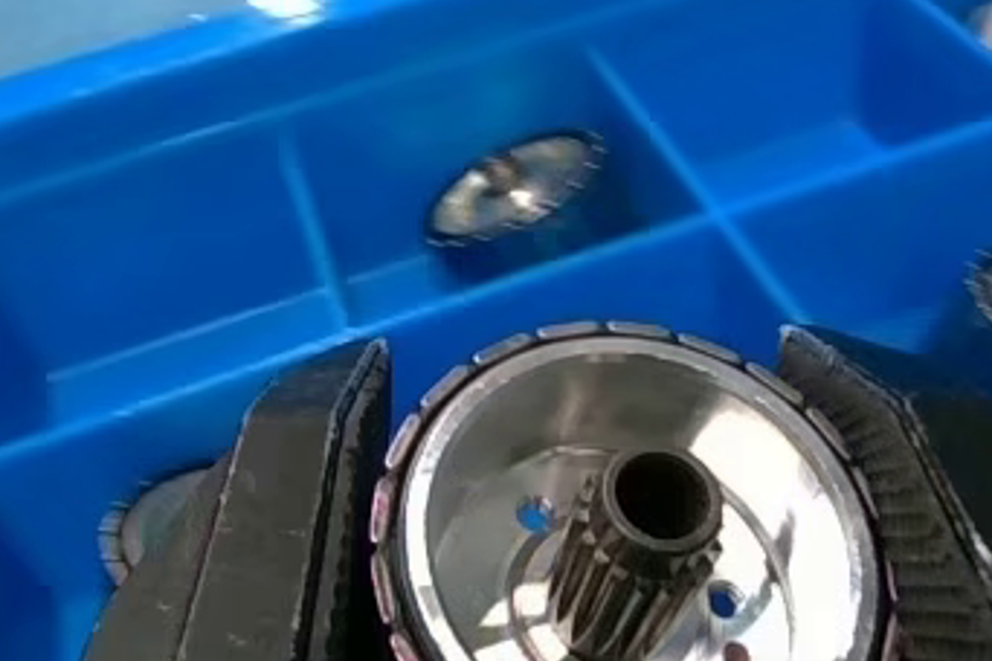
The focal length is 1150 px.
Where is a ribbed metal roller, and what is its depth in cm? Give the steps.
Location: (633, 592)
Edges: (393, 649), (876, 549)
Size in the image = √((876 − 393)² + (649 − 549)²) = 493 px
Actual size ≈ 3.4 cm
Depth = focal length × actual size / size in the image = 1150 × 3.4 / 493 = 7.9 cm
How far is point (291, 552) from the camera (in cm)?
7.1
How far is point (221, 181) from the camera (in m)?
0.184
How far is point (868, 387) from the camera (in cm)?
8.7
